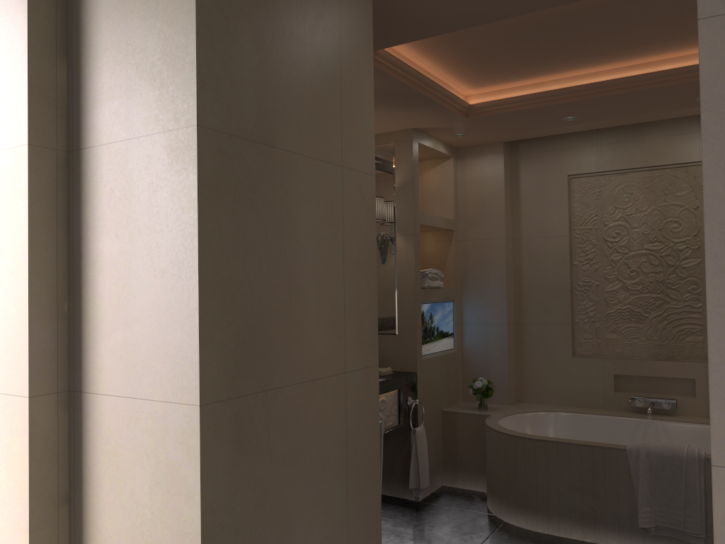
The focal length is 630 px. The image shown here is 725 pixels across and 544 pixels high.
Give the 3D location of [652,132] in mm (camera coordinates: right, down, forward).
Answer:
(1982, -956, 4293)

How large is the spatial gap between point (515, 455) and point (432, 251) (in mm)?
1760

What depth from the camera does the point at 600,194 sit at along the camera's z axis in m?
4.49

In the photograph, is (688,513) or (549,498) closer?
(688,513)

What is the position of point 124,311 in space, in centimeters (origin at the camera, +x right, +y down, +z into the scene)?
(-58, 10, 155)

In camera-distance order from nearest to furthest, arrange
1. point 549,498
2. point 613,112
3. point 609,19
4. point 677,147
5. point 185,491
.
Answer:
point 185,491 → point 609,19 → point 549,498 → point 613,112 → point 677,147

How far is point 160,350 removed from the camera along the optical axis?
148 centimetres

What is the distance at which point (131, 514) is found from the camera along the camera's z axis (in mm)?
1524

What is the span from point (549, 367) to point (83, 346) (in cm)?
371

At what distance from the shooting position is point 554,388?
4615 millimetres

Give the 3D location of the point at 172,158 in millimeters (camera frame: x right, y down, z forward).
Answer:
(-443, -265, 1465)

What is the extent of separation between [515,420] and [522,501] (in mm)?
748

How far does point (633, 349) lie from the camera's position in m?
4.36

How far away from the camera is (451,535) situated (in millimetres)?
3582

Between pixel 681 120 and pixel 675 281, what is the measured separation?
3.53 ft

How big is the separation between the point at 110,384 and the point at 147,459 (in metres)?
0.22

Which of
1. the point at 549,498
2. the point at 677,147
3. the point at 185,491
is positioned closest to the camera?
the point at 185,491

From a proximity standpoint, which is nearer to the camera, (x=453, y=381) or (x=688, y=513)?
(x=688, y=513)

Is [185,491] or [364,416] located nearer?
[185,491]

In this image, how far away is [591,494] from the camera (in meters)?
3.46

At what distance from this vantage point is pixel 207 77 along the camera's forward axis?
4.77ft

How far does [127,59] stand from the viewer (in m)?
1.55

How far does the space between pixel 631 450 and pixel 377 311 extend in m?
2.04
